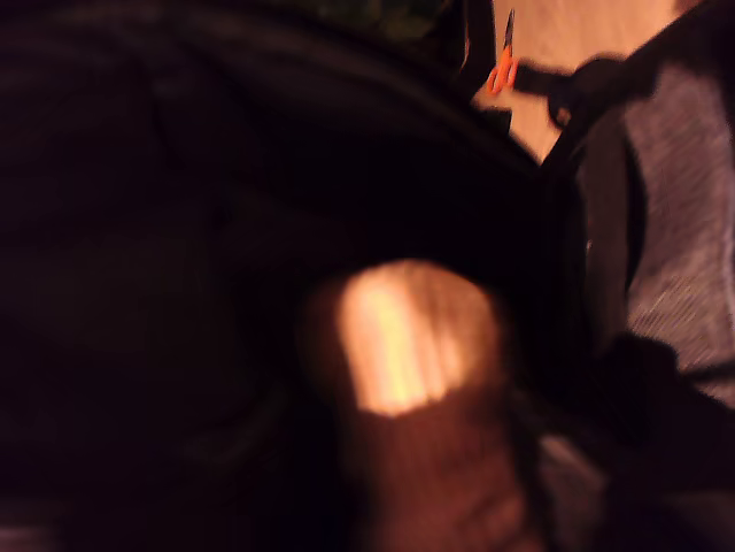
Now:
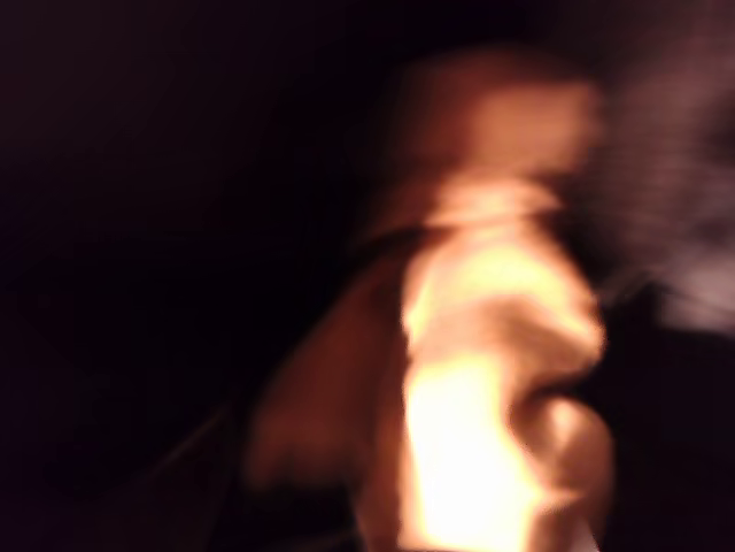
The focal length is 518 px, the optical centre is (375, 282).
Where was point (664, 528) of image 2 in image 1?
on the gripper
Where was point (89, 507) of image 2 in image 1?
on the gripper
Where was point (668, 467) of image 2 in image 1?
on the gripper
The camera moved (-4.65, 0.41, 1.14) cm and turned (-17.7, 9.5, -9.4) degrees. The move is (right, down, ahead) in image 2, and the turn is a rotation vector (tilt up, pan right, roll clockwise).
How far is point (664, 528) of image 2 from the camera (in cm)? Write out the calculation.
Match in image 1: it moves with the camera, so can't triangulate
Depth ≈ 8.7 cm
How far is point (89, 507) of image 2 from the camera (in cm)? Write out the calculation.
Match in image 1: it moves with the camera, so can't triangulate
Depth ≈ 8.0 cm
